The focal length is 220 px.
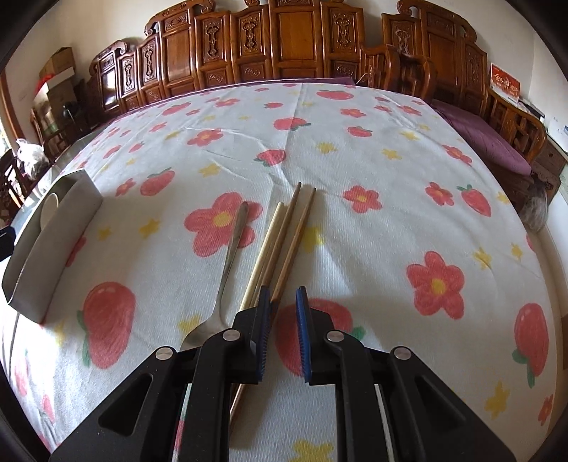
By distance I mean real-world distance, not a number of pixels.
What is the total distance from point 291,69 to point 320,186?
1.081 metres

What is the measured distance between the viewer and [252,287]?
0.138 meters

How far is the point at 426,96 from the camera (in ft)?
1.485

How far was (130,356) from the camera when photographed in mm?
112

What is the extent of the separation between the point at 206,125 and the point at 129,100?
1466 mm

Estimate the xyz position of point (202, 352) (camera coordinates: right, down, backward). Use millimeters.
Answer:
(-29, 40, -68)

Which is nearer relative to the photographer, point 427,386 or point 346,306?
point 427,386

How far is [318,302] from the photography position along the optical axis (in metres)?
0.132

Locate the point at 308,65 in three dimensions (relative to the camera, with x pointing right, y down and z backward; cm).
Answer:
(13.3, -89.5, -85.6)

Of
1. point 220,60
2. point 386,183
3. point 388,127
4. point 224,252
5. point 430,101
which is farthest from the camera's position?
point 220,60

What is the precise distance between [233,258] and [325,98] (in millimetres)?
374

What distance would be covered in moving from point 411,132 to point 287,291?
1.022 ft

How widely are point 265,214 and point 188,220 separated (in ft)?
0.232

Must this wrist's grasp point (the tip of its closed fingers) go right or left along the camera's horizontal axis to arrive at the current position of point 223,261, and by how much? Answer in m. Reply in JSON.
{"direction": "left", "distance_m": 0.045}

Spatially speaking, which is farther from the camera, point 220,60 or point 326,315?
point 220,60

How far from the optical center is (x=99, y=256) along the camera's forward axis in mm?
169

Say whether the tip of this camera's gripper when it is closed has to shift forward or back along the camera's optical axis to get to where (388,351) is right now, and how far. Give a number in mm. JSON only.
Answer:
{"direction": "back", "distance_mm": 21}

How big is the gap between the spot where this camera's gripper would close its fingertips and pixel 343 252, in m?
0.056

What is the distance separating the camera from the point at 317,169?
0.703 ft

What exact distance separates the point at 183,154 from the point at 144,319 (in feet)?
0.733

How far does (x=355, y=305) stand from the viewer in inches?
5.08

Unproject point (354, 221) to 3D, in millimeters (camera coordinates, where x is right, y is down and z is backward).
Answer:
(58, -15, -170)

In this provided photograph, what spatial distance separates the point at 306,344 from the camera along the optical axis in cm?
7.7

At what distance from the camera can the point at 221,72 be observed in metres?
0.928

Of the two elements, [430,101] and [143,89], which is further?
[143,89]

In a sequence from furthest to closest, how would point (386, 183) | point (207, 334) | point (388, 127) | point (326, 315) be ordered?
point (388, 127), point (386, 183), point (207, 334), point (326, 315)

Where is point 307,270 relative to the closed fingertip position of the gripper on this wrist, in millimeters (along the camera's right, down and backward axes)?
(16, -16, -18)
